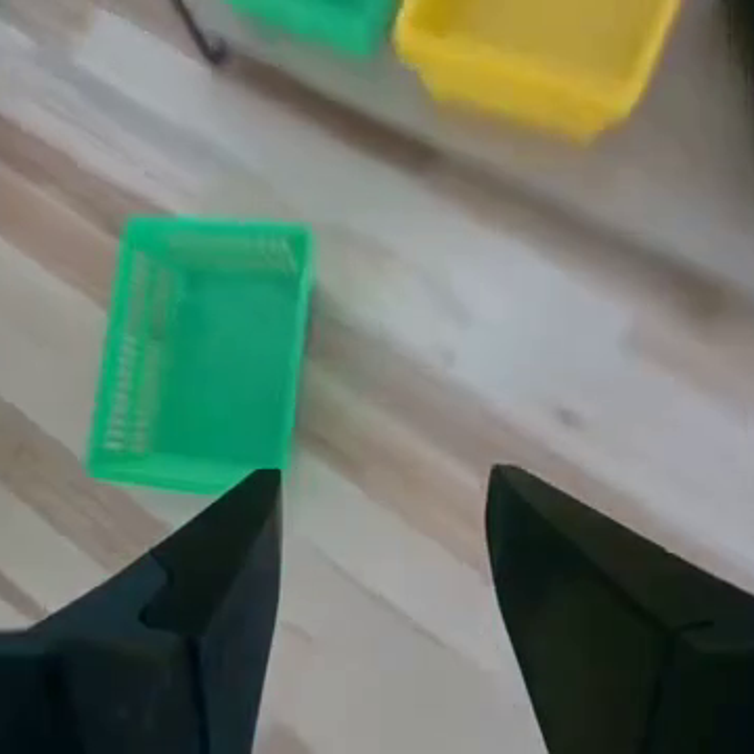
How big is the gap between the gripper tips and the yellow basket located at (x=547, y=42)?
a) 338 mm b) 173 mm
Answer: a
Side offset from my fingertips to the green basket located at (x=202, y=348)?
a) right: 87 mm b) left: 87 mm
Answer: b
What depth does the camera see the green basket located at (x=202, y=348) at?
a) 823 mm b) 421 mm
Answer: b
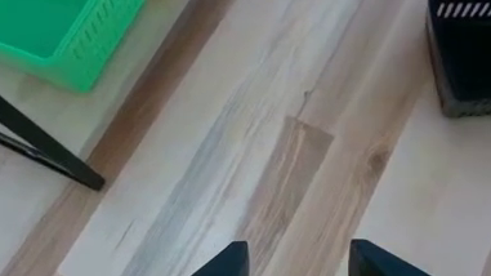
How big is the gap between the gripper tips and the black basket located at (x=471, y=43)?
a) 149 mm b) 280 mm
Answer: b
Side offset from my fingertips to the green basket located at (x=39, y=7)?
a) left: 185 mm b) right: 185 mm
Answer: a
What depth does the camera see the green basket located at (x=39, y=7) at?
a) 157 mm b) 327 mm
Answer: b
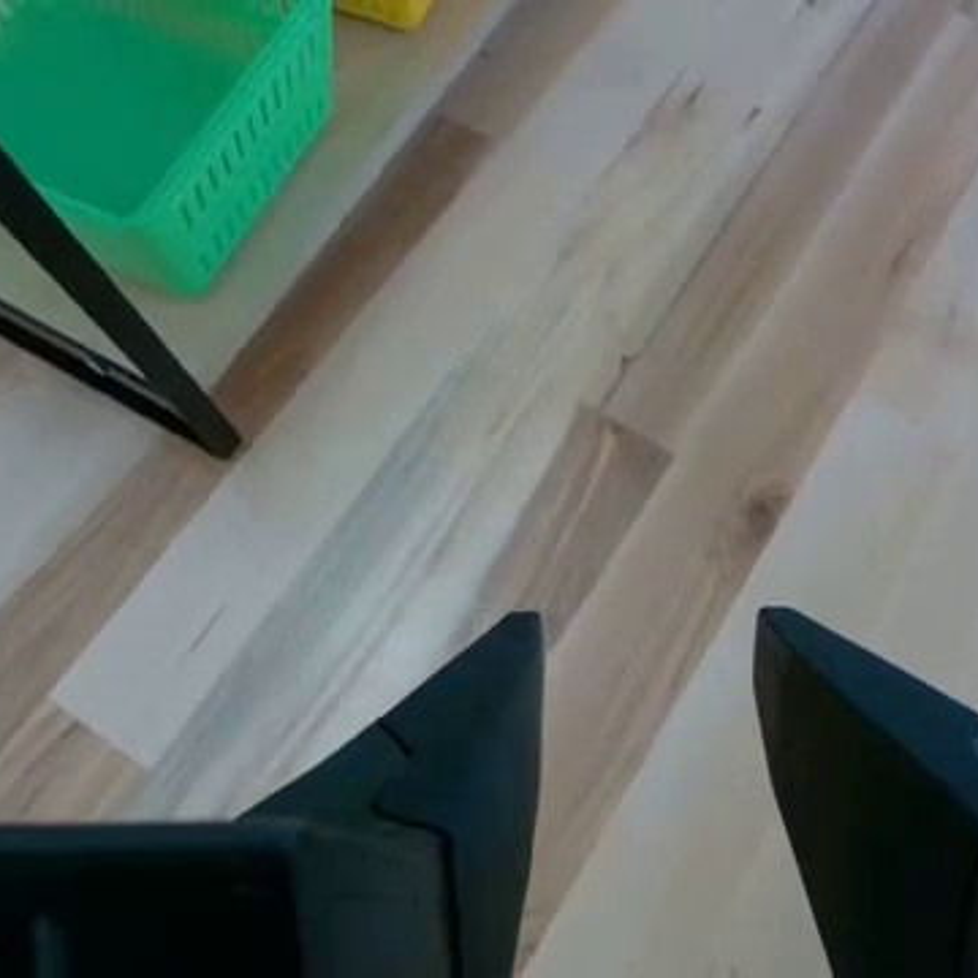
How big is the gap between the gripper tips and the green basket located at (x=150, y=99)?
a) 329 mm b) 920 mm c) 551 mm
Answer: a
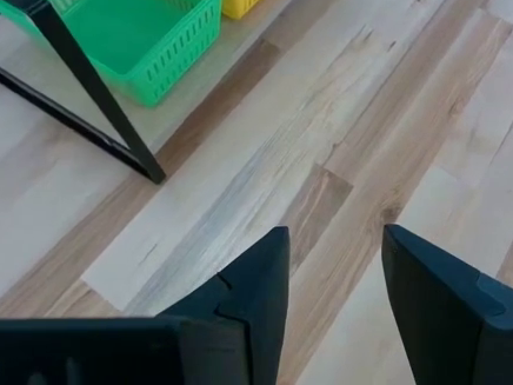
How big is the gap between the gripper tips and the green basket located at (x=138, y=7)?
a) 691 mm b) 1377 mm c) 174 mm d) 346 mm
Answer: d
